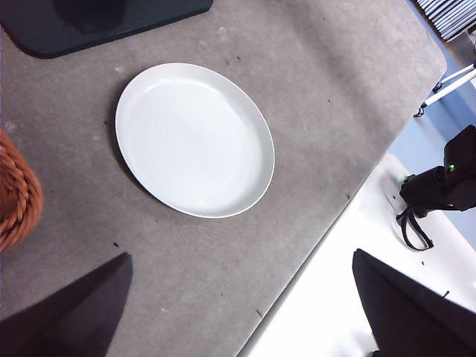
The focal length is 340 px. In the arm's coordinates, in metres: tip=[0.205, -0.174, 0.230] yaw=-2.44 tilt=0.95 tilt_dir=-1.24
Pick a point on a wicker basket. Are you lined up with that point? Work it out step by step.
Wicker basket: at (20, 189)
Where the gripper would land, going straight down: (135, 321)
Offset right in the picture ≈ -0.099 m
Offset up in the picture ≈ 0.070 m
Picture right, in the arm's axes = (cos(yaw), sin(yaw)) = (cos(-2.44), sin(-2.44)) = (-0.764, -0.645)
Picture up, in the arm's axes = (-sin(yaw), cos(yaw)) = (0.645, -0.764)
Move = offset right · picture right + offset up · picture up = -0.099 · (-0.764, -0.645) + 0.070 · (0.645, -0.764) = (0.121, 0.010) m
New position = tip + move = (0.205, -0.174) + (0.121, 0.010) = (0.326, -0.164) m
Distance to move = √(0.121² + 0.010²) = 0.121 m
Lined up (within 0.02 m)? 0.121 ≥ 0.02, so no
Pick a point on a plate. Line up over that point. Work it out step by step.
Plate: at (195, 140)
Where the gripper would land, going straight down: (135, 321)
Offset right in the picture ≈ 0.037 m
Offset up in the picture ≈ 0.189 m
Picture right, in the arm's axes = (cos(yaw), sin(yaw)) = (cos(-2.44), sin(-2.44)) = (-0.764, -0.645)
Picture up, in the arm's axes = (-sin(yaw), cos(yaw)) = (0.645, -0.764)
Move = offset right · picture right + offset up · picture up = 0.037 · (-0.764, -0.645) + 0.189 · (0.645, -0.764) = (0.094, -0.168) m
New position = tip + move = (0.205, -0.174) + (0.094, -0.168) = (0.299, -0.342) m
Distance to move = √(0.094² + (-0.168)²) = 0.193 m
Lined up already (within 0.02 m)? 0.193 ≥ 0.02, so no
